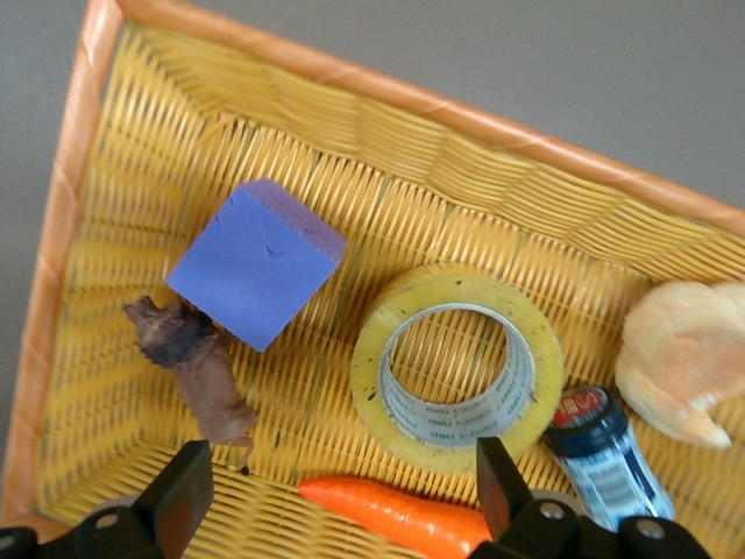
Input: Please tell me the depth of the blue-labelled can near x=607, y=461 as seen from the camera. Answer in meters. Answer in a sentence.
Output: The blue-labelled can near x=607, y=461 appears at a camera distance of 0.242 m.
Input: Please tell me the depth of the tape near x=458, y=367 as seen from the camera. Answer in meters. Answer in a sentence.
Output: The tape near x=458, y=367 appears at a camera distance of 0.284 m.
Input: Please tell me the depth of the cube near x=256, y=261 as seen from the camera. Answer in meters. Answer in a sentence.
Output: The cube near x=256, y=261 appears at a camera distance of 0.212 m.
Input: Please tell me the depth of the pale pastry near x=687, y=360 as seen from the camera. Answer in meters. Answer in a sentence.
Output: The pale pastry near x=687, y=360 appears at a camera distance of 0.228 m.
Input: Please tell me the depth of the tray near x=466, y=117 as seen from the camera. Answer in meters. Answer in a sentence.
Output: The tray near x=466, y=117 appears at a camera distance of 0.195 m.
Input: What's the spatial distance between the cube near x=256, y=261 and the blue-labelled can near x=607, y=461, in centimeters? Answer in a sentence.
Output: The segment joining the cube near x=256, y=261 and the blue-labelled can near x=607, y=461 has a length of 21.3 cm.
